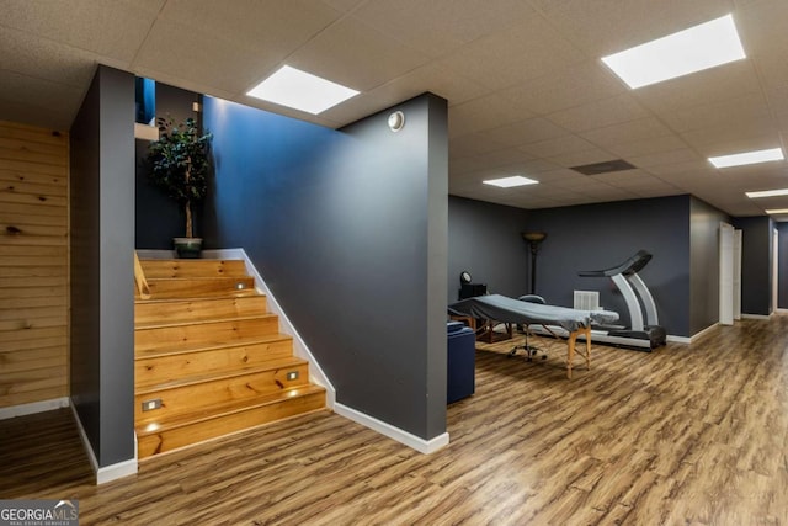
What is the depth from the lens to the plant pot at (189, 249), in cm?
534.4
